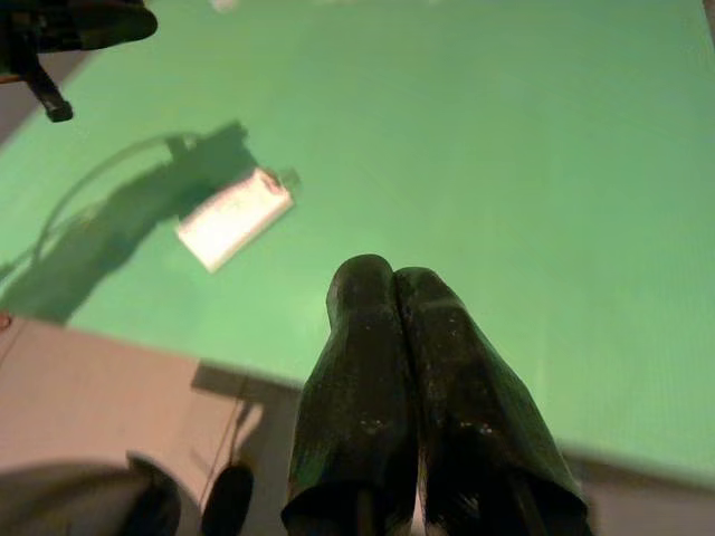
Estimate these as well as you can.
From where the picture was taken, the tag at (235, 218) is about 33 centimetres away.
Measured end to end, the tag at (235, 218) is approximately 10 centimetres.
